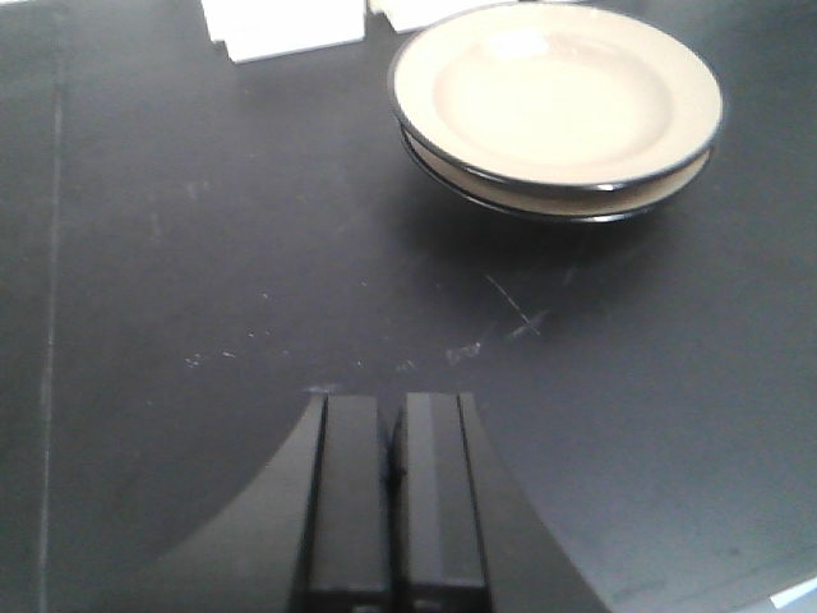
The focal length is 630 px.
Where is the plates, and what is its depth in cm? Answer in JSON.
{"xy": [555, 97], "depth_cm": 47.5}
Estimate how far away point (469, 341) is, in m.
0.390
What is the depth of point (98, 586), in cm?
30.4
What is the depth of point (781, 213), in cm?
45.4
